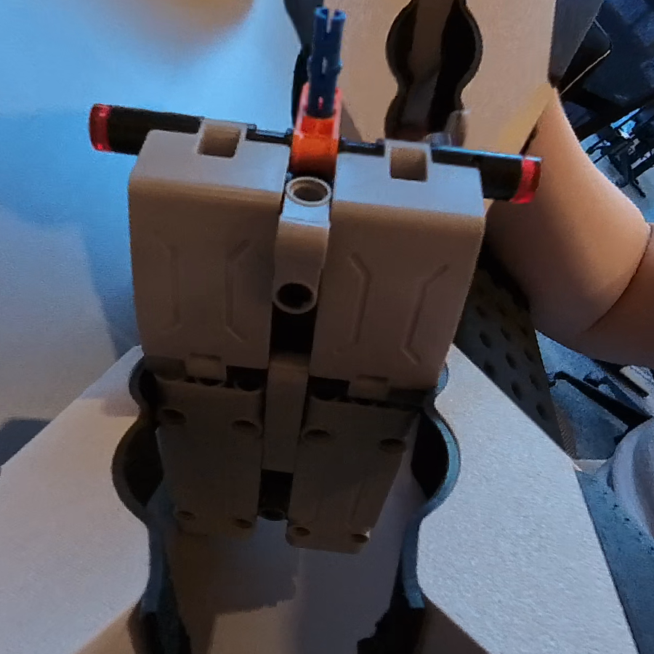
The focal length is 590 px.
(1) Does the orange connector located at (313, 138) fall at a range of less than 200mm from the camera?
Solution: yep
(2) Would the blue pin located at (325, 51) be farther from the viewpoint than the grey table located at (19, 59)?
Solution: nope
(3) what is the distance from camera to pixel (620, 287) minus the distance to the grey brick assembly located at (301, 293)
Give it in millimetres.
Solution: 300mm
(4) How much farther away does pixel (356, 406) sit than pixel (281, 222) in millimetres?
Solution: 26mm
